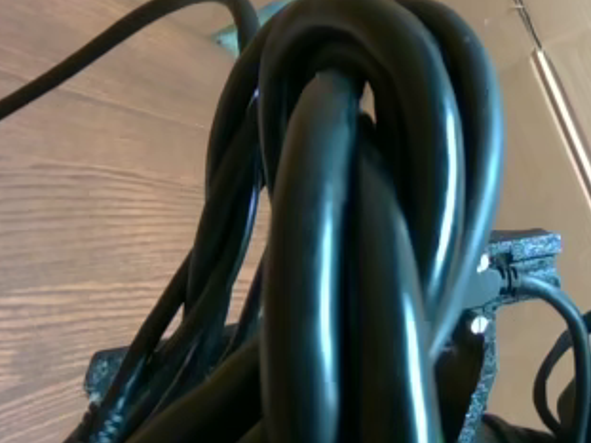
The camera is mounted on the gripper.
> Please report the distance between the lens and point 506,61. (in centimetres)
83.5 cm, roughly.
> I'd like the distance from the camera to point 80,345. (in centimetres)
55.1 cm.
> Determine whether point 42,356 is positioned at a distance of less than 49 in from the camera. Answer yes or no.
Yes.
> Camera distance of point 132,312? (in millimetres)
Around 616 mm.
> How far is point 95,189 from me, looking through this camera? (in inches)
Looks like 25.3 in.
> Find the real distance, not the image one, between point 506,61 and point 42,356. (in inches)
The distance is about 26.4 in.
